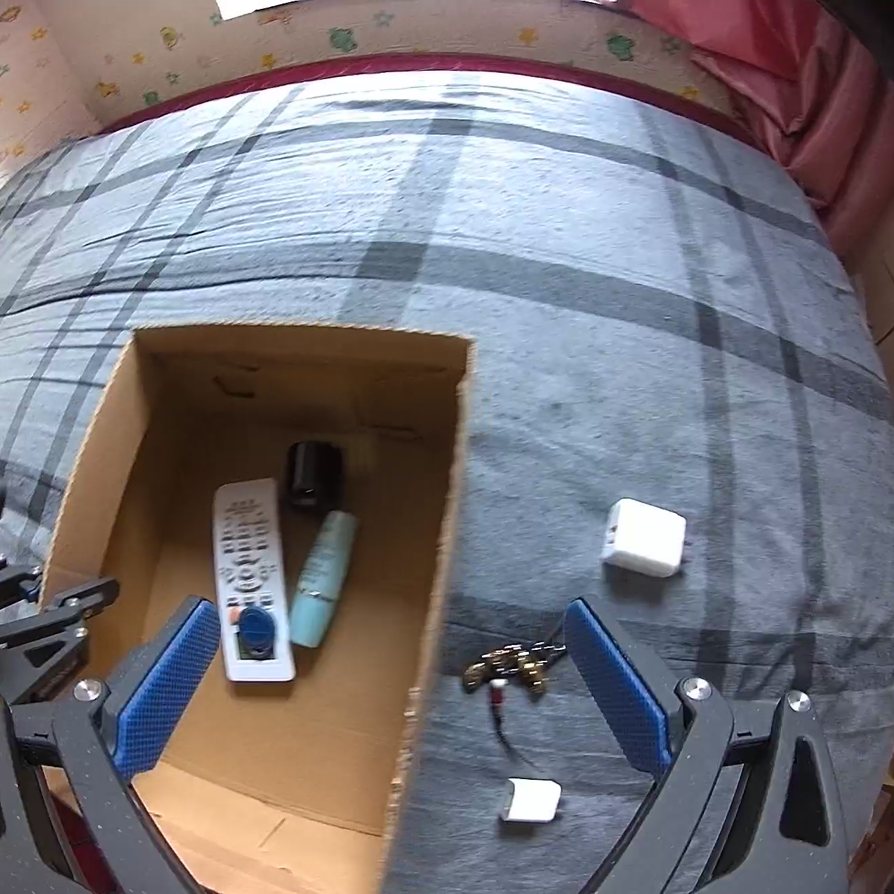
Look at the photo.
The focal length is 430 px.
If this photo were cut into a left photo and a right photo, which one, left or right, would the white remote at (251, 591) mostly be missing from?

right

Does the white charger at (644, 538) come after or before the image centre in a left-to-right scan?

after

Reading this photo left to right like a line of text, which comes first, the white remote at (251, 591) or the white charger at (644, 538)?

the white remote

